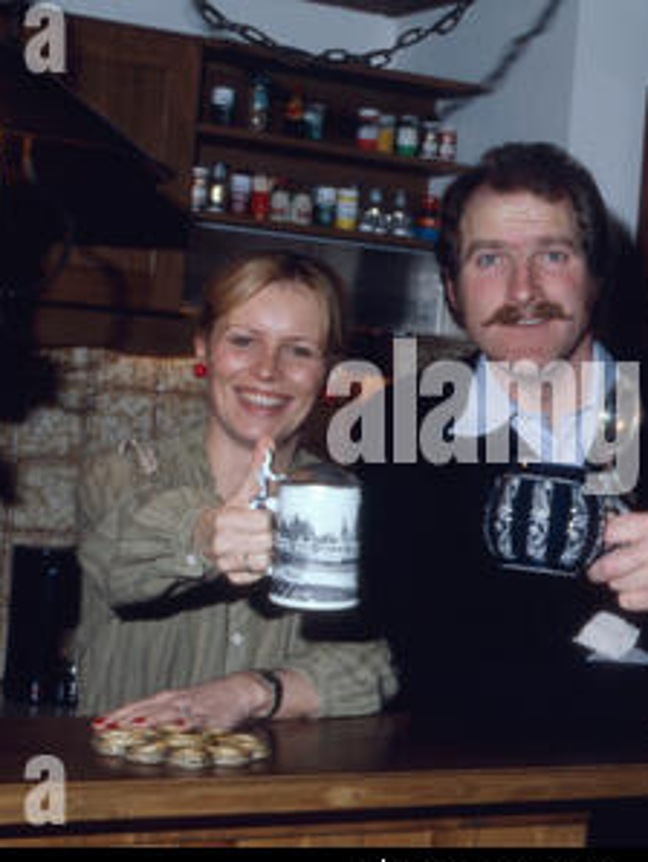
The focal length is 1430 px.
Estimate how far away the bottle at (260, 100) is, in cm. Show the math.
Edges: (262, 76), (256, 131)
Actual size ≈ 11.1 cm
Size in the image = √((262 - 256)² + (131 - 76)²) = 55 px
Depth = focal length · actual size / size in the image = 1430 · 11.1 / 55 = 288.6 cm
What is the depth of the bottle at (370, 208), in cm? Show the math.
Edges: (373, 187), (373, 234)
Actual size ≈ 9.8 cm
Size in the image = 234 - 187 = 47 px
Depth = focal length · actual size / size in the image = 1430 · 9.8 / 47 = 298.2 cm
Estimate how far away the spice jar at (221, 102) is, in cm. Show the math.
Edges: (223, 85), (222, 124)
Actual size ≈ 7.7 cm
Size in the image = √((223 - 222)² + (124 - 85)²) = 39 px
Depth = focal length · actual size / size in the image = 1430 · 7.7 / 39 = 282.3 cm
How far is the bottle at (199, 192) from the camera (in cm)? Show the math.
Edges: (200, 165), (198, 212)
Actual size ≈ 9.1 cm
Size in the image = √((200 - 198)² + (212 - 165)²) = 47 px
Depth = focal length · actual size / size in the image = 1430 · 9.1 / 47 = 276.9 cm
